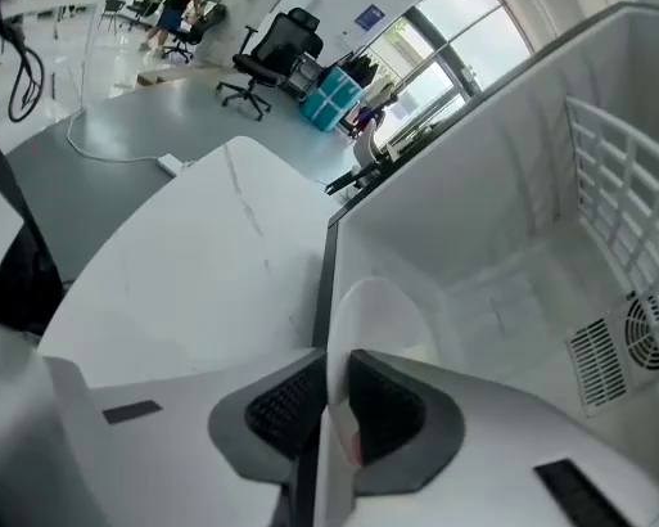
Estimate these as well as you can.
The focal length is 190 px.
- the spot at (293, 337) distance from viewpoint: 17.8 cm
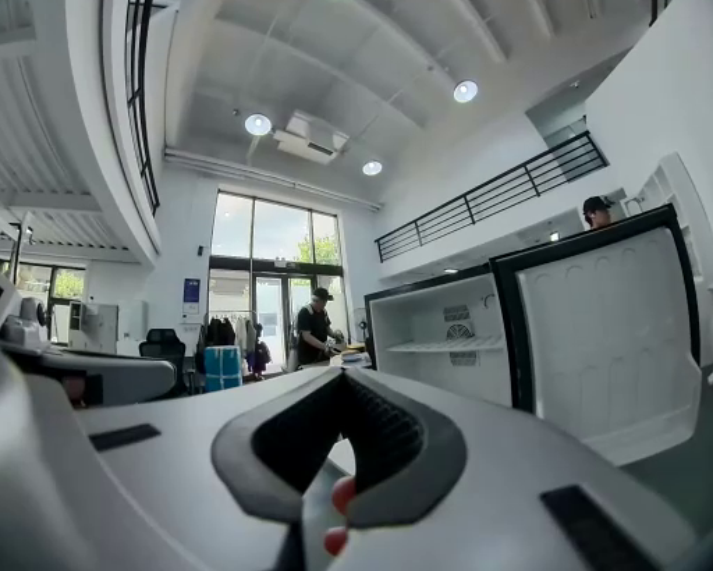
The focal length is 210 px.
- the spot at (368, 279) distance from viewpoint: 595.8 cm
